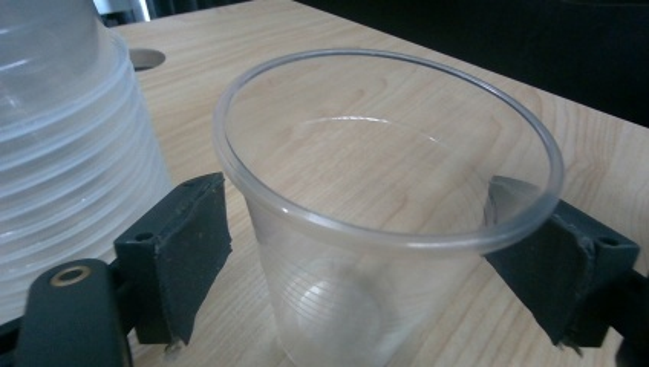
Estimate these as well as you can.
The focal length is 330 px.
[request] How much further from the lens than the point at [182, 334] is the point at [276, 343]?
(a) 5.1 cm
(b) 2.8 cm
[reply] (a)
[request] How much further from the lens than the point at [159, 123] is the point at [224, 26]?
(a) 14.1 cm
(b) 21.8 cm
[reply] (a)
[request] How much further from the lens than the point at [334, 274] is the point at [211, 81]?
(a) 70.1 cm
(b) 20.2 cm
(c) 37.6 cm
(d) 130.5 cm
[reply] (b)
[request] Depth reading at the point at [228, 19]?
(a) 38.3 cm
(b) 23.6 cm
[reply] (a)
[request] What is the distance between the point at [276, 343] and the point at [159, 123], measured point to point?
(a) 16.8 cm
(b) 31.3 cm
[reply] (a)
